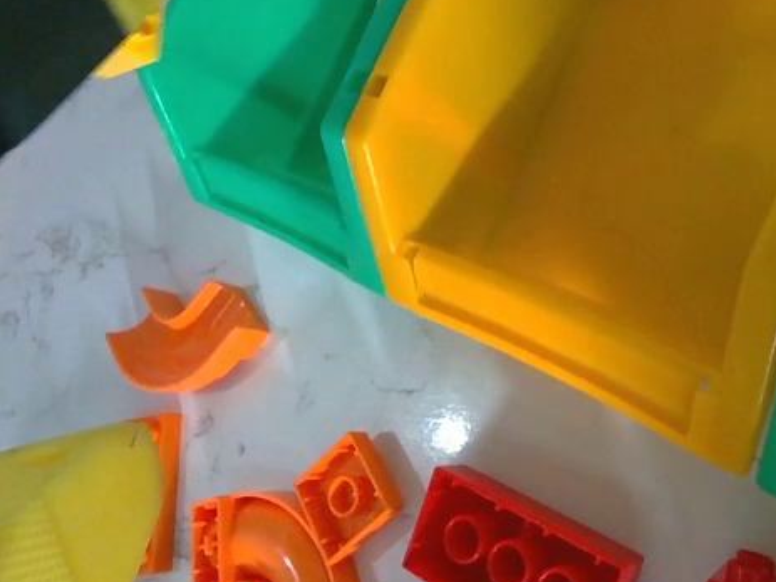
11 in forward along the gripper axis — would that still leave it short of the orange curved arch brick located at (188, 346)?
No.
The orange curved arch brick located at (188, 346) — left of the gripper or not?
Yes.
